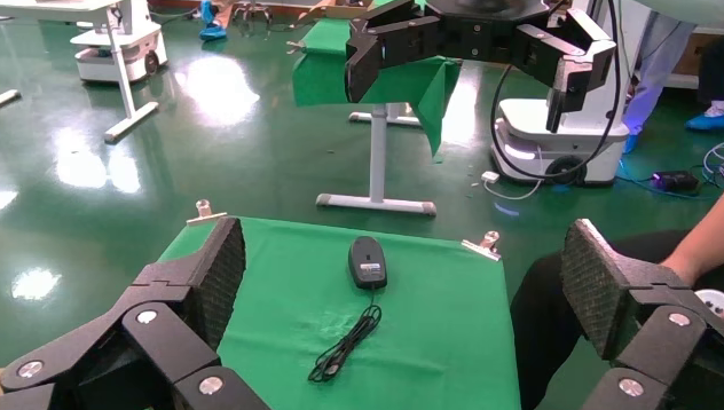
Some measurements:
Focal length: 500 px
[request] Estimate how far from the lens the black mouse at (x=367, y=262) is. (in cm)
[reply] 81.3 cm.
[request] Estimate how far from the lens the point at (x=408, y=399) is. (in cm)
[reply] 63.2 cm.
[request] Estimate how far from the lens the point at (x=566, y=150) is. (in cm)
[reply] 248.7 cm.
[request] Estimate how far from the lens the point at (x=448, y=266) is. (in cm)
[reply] 85.2 cm.
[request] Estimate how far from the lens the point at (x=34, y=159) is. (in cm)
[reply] 267.5 cm.
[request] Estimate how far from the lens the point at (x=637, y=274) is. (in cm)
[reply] 12.2 cm.
